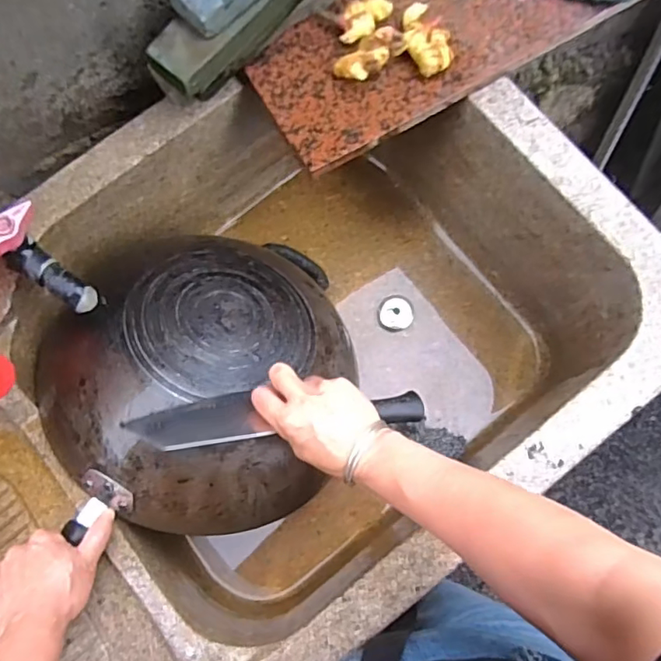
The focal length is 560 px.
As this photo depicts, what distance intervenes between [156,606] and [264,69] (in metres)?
0.540

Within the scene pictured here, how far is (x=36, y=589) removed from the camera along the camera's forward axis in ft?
1.391

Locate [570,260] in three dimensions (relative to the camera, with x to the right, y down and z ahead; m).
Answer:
(0.265, -0.073, 0.658)

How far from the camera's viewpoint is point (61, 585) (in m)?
0.433

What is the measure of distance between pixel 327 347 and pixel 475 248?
1.053 ft

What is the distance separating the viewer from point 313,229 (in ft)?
2.706

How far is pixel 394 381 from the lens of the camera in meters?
0.758

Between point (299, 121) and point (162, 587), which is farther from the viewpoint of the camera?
point (299, 121)

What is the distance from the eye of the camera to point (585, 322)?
2.233 feet

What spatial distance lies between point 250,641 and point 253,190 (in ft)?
1.925

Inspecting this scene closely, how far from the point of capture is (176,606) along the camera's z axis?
19.07 inches

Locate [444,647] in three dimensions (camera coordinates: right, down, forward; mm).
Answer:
(86, 241, 405)

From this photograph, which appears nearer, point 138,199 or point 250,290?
point 250,290

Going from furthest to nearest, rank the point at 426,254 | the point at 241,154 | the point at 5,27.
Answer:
the point at 426,254, the point at 241,154, the point at 5,27

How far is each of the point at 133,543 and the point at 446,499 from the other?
1.009 ft

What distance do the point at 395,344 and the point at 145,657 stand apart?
0.489 meters

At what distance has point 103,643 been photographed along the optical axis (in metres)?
0.477

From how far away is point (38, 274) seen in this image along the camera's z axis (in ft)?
1.601

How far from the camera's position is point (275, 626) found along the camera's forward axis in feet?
1.772

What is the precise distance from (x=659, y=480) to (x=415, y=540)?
3.774 feet

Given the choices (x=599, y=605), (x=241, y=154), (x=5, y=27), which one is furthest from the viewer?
(x=241, y=154)

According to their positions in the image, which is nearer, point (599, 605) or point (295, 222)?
point (599, 605)

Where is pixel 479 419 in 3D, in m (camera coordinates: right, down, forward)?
(0.199, 0.124, 0.763)
